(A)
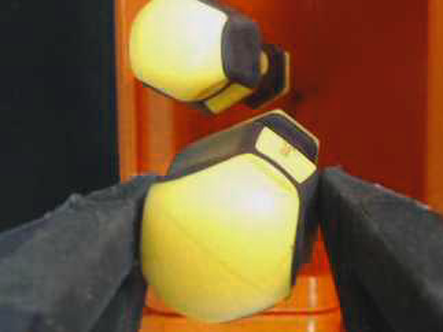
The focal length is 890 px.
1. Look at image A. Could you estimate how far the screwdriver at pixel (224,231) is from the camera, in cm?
13.2
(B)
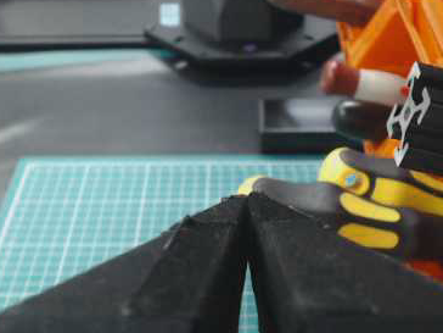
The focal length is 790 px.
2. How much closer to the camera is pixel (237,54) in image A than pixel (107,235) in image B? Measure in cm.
29.5
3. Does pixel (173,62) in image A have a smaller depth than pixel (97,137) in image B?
Yes.
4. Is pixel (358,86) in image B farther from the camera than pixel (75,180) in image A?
No.
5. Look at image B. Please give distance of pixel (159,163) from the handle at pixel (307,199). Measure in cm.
28.1
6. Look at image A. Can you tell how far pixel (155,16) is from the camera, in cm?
20.1
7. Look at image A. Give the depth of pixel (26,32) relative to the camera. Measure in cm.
40.8
